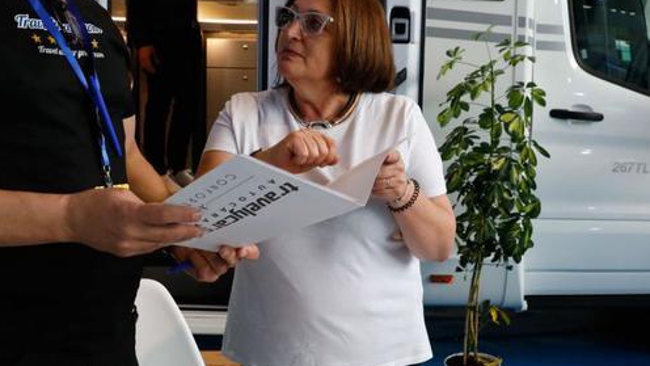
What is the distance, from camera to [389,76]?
1887 millimetres

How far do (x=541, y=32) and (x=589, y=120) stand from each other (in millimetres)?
396

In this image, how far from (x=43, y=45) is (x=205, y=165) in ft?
1.89

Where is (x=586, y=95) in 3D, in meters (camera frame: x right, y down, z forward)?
(1.04, -0.35, 3.57)

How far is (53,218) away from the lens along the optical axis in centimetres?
112

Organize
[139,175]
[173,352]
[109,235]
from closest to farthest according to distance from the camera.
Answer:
[109,235] < [139,175] < [173,352]

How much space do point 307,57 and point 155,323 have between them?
2.13 ft

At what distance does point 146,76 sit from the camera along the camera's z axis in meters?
5.03

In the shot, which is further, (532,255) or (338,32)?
(532,255)

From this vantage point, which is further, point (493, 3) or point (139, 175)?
point (493, 3)

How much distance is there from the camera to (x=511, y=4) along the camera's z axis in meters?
3.43

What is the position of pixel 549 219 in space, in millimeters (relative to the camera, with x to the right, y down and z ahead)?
(914, 150, 3652)

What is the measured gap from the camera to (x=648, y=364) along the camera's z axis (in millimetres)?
3938

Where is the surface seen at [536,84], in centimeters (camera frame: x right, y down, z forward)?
(81, -38, 343)

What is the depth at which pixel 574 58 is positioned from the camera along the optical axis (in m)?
3.59

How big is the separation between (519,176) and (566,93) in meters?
0.55

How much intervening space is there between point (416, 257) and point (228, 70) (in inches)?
175

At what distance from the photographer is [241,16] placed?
6277mm

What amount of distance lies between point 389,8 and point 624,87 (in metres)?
1.06

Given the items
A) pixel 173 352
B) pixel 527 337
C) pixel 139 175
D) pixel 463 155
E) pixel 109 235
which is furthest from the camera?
pixel 527 337

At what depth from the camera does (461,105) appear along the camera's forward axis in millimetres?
3239

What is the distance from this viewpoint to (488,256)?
11.1 ft
